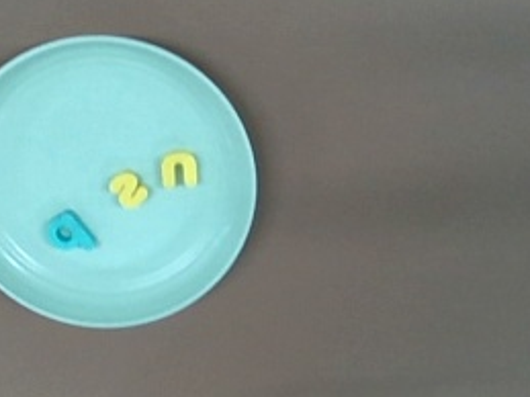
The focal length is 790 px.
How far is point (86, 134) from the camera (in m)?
0.513
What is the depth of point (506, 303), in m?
0.561
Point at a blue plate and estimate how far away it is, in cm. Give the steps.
Location: (99, 162)
Edge pixels: (102, 37), (102, 326)
Span in the image = 326 - 37 = 289 px
Physical span ≈ 19.5 cm
Distance from the camera = focal length × physical span / span in the image = 790 × 19.5 / 289 = 53.3 cm
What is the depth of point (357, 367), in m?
0.586
